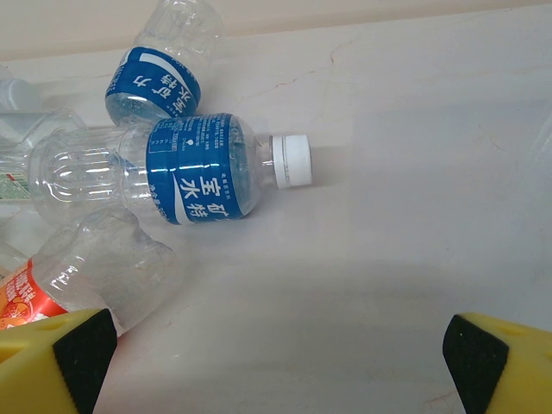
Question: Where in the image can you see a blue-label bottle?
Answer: [198, 168]

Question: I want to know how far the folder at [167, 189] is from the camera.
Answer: not in view

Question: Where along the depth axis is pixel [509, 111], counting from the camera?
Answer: 25.1cm

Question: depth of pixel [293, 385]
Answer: 15.3cm

